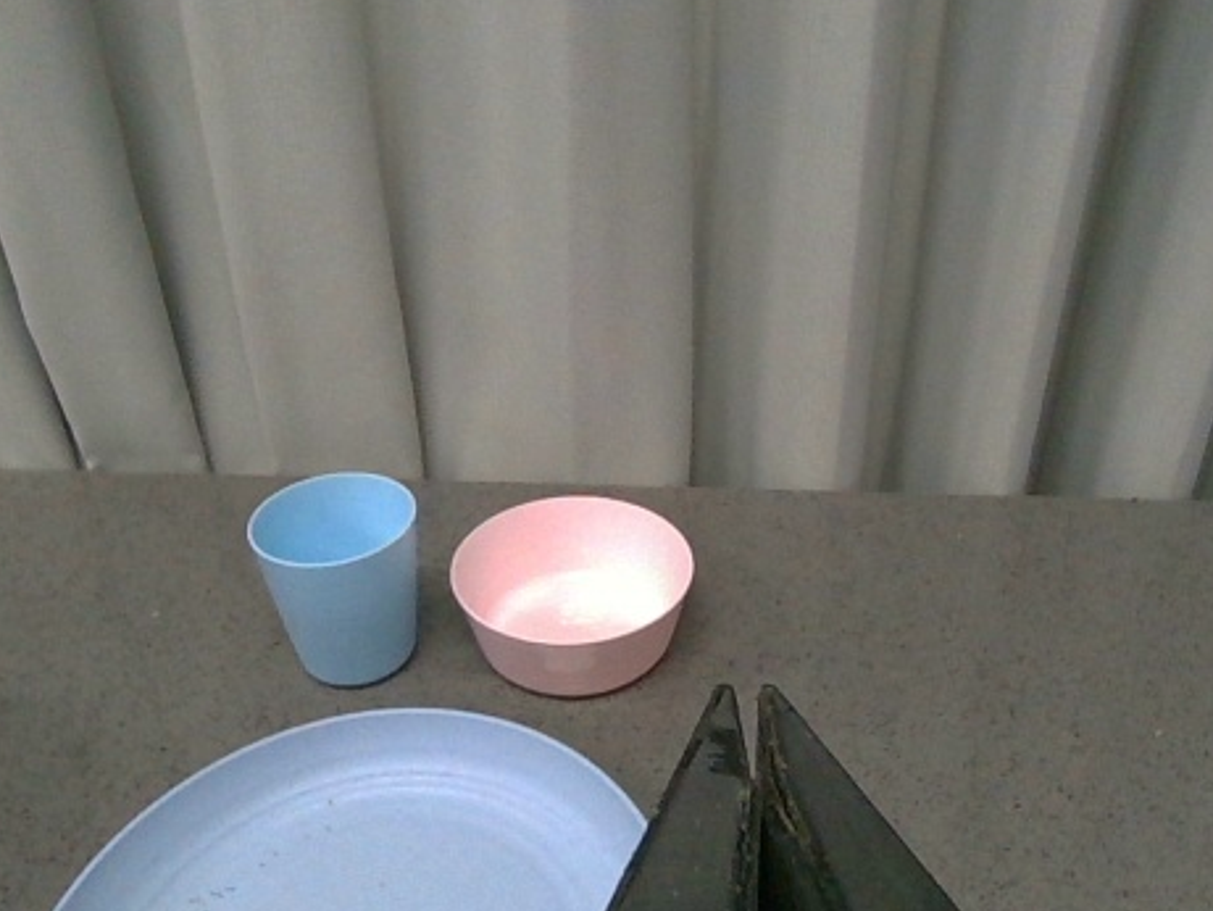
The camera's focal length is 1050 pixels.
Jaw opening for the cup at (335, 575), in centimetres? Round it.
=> Something like 7 cm.
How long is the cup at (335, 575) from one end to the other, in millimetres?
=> About 103 mm.
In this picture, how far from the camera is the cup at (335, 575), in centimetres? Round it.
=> 46 cm, roughly.
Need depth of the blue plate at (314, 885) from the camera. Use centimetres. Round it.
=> That's 41 cm.
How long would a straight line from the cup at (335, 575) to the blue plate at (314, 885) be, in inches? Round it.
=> Estimated: 5 in.
